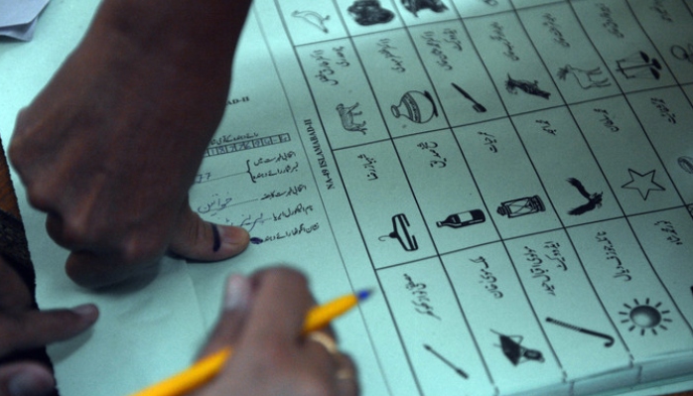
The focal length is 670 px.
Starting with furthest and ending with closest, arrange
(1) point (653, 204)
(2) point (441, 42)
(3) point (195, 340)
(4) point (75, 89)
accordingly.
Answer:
(2) point (441, 42) > (1) point (653, 204) > (3) point (195, 340) > (4) point (75, 89)

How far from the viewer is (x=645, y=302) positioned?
0.45 m

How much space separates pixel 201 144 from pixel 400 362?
18 centimetres

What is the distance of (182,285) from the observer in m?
0.45

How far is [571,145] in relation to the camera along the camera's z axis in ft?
1.76

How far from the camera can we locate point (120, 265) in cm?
40

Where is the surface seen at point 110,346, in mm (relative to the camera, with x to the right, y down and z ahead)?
(-149, 94, 424)

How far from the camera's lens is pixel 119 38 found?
36 cm

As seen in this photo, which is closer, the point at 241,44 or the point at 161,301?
the point at 161,301

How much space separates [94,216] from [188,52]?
4.1 inches

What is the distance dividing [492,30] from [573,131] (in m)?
0.13

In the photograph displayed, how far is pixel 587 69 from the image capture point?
0.58m

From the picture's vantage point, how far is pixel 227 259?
46 centimetres

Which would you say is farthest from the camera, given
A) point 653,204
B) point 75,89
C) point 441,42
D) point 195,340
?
point 441,42

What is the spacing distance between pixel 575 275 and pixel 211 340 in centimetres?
30

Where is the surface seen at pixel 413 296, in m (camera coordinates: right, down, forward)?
(0.04, 0.07, 0.45)

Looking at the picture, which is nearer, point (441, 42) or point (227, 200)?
point (227, 200)

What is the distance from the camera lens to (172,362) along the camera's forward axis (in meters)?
0.42

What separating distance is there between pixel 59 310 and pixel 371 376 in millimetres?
202

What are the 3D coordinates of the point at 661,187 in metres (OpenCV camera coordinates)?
(0.24, -0.01, 0.51)

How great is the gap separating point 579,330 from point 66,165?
33cm

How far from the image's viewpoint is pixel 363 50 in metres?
0.58
